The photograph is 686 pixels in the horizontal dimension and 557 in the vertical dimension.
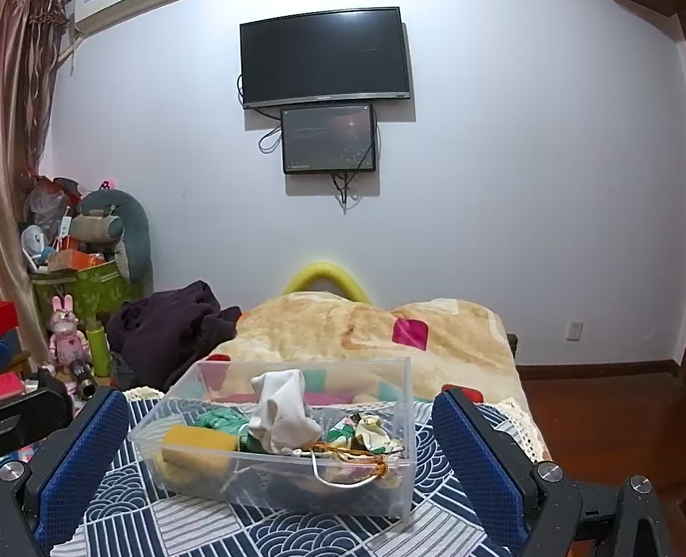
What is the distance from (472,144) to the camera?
1490 mm

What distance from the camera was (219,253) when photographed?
1741mm

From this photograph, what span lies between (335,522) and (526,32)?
1925 millimetres

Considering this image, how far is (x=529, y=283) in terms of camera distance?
1600mm

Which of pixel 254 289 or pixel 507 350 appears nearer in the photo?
pixel 507 350

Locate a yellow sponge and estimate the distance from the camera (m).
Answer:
(198, 443), 0.291 m

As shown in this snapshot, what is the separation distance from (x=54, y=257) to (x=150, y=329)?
1014 millimetres

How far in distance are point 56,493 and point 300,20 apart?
1.771 m

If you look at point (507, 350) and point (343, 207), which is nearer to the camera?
point (507, 350)

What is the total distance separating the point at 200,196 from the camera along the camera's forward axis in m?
1.684

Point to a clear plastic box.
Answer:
(350, 501)

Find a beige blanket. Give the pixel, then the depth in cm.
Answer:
(380, 331), 86.0 cm

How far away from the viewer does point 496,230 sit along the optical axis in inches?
61.63

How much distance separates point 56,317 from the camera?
0.922 metres

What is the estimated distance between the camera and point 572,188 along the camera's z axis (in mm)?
1468

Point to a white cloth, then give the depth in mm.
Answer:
(283, 416), 277 mm

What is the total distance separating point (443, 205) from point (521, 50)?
0.865m

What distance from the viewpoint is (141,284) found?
173.6cm

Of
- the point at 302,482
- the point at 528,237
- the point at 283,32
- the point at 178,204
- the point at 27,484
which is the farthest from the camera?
the point at 178,204

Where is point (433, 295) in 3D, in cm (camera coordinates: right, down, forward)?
(41.5, 7.3, 167.4)

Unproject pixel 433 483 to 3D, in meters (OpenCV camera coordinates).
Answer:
(0.090, 0.184, 0.301)
